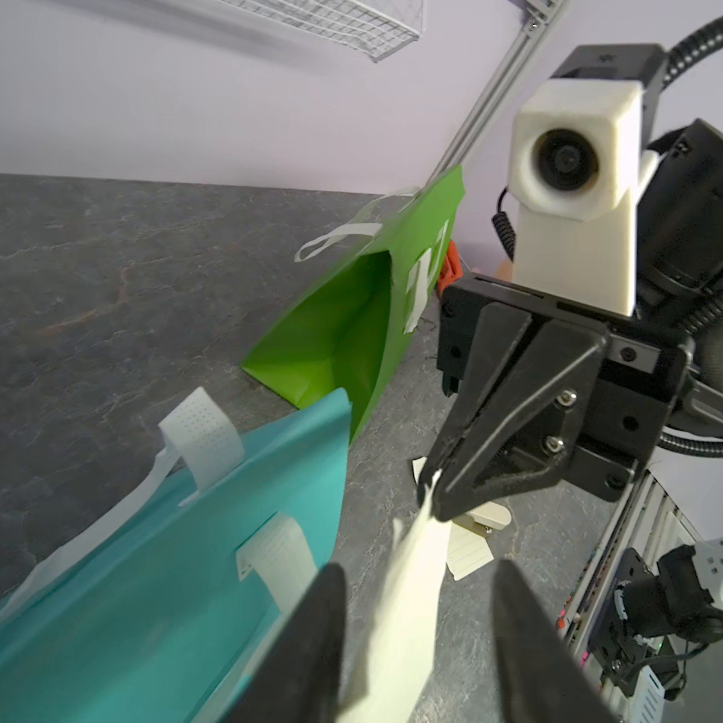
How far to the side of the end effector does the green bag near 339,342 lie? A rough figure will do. About 7 cm to the left.
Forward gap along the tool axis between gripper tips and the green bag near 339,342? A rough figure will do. I'd say 33 cm.
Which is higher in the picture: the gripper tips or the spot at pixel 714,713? The gripper tips are higher in the picture.
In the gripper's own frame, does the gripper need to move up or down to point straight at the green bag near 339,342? It's down in the gripper's frame.
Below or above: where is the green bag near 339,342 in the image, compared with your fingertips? The green bag near 339,342 appears above the fingertips in the image.
